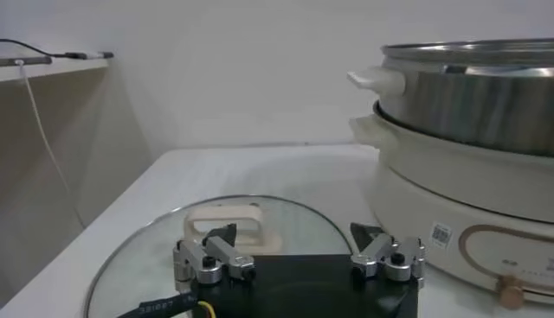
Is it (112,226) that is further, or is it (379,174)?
(112,226)

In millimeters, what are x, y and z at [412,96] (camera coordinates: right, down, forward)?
(127, -62, 270)

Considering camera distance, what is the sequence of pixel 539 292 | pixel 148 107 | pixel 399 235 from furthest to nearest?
pixel 148 107
pixel 399 235
pixel 539 292

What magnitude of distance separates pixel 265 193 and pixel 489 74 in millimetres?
335

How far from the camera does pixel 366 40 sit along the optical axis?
0.57 metres

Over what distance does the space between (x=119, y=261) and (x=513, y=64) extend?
0.42m

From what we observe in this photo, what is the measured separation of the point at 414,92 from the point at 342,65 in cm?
35.3

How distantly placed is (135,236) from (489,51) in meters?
0.42

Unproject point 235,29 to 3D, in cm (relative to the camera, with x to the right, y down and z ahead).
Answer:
(-9.0, -26.6, 57.1)

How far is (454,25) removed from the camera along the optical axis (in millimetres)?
557

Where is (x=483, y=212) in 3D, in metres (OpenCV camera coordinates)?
(0.178, 0.044, 0.246)

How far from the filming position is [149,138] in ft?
2.19

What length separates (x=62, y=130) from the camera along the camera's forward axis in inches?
26.03

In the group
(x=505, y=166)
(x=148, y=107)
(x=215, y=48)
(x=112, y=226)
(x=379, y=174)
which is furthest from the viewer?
(x=148, y=107)

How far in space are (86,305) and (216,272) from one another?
0.21 metres

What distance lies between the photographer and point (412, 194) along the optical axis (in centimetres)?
29.5

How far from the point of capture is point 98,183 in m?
0.72

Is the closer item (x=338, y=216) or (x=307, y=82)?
(x=338, y=216)

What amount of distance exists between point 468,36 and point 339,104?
0.28 meters

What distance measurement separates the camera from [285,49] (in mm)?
584

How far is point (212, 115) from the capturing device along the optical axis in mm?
642

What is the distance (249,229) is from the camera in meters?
0.31

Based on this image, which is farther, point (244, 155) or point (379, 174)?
point (244, 155)
